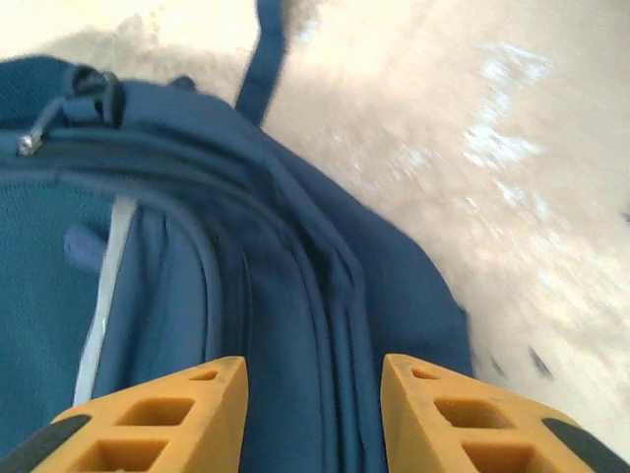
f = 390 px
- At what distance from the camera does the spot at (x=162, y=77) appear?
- about 26.3 centimeters
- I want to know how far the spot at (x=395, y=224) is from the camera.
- about 19.2 centimeters
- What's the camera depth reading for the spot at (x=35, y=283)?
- about 15.3 centimeters
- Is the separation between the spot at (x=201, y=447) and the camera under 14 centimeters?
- yes
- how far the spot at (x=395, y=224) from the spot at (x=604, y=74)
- about 10.9 centimeters
